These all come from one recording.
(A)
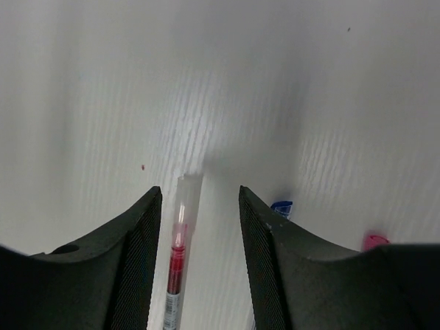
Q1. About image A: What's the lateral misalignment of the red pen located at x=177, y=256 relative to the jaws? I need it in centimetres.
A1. left 1.6 cm

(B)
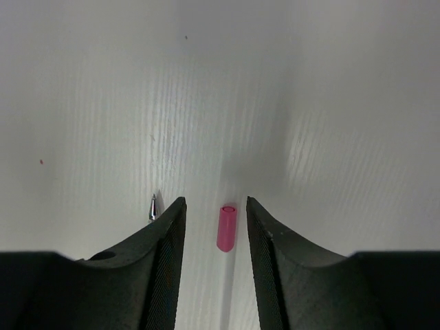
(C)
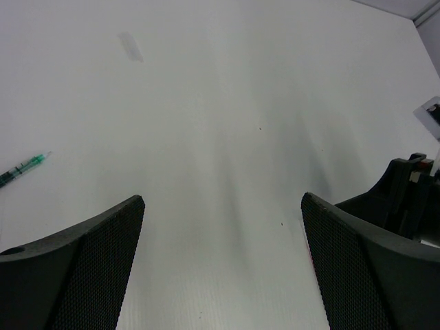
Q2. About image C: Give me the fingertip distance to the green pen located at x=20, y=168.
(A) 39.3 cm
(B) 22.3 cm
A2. B

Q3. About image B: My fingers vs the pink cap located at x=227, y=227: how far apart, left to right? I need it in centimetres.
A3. right 0.8 cm

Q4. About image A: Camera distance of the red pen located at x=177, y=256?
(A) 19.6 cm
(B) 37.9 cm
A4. A

